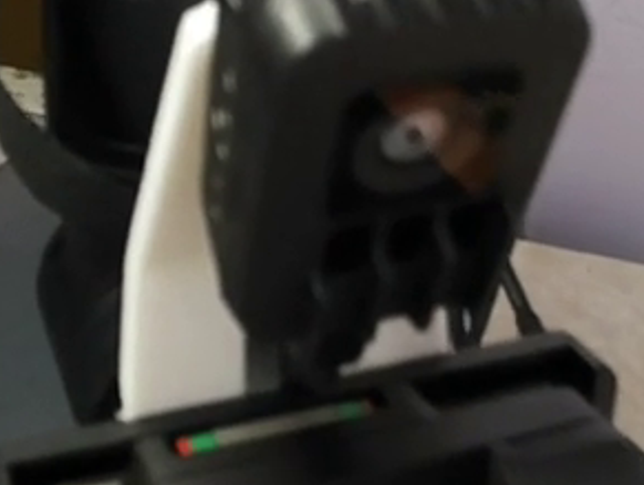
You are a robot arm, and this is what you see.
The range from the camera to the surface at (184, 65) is 134 millimeters.
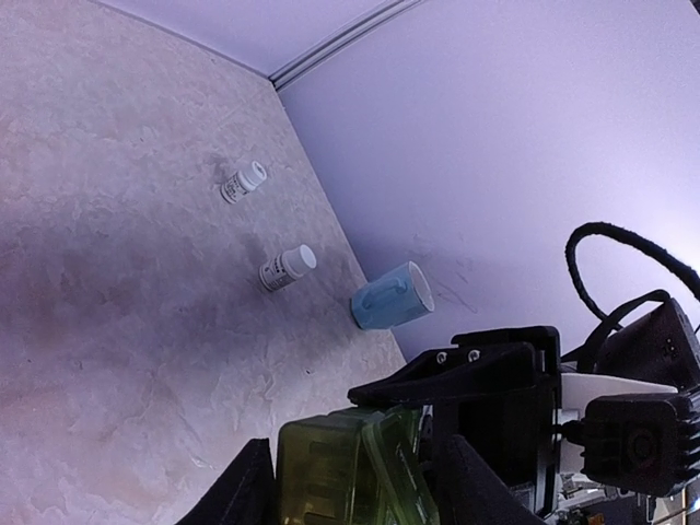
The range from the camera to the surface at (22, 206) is 197 millimeters.
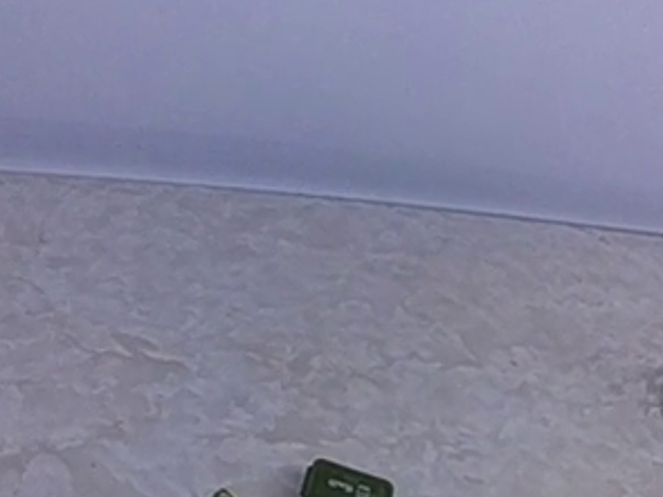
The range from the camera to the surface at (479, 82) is 692 millimeters.
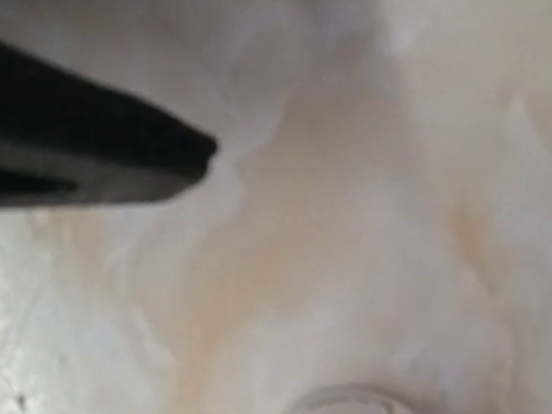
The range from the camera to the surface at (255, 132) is 151 millimeters.
